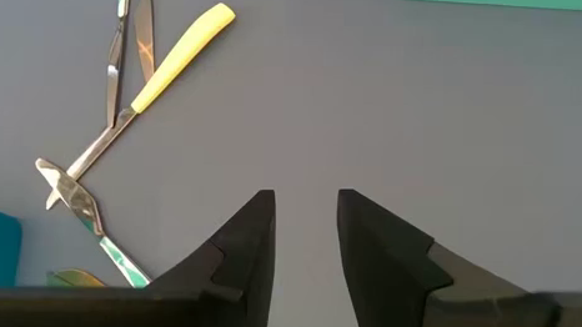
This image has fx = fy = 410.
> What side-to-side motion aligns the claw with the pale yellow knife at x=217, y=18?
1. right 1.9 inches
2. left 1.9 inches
2
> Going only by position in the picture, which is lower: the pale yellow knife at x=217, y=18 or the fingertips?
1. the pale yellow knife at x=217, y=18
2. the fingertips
2
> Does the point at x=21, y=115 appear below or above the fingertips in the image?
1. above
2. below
1
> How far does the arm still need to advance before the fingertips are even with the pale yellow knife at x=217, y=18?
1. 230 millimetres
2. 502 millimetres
1
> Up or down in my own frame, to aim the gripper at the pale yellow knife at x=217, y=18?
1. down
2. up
2
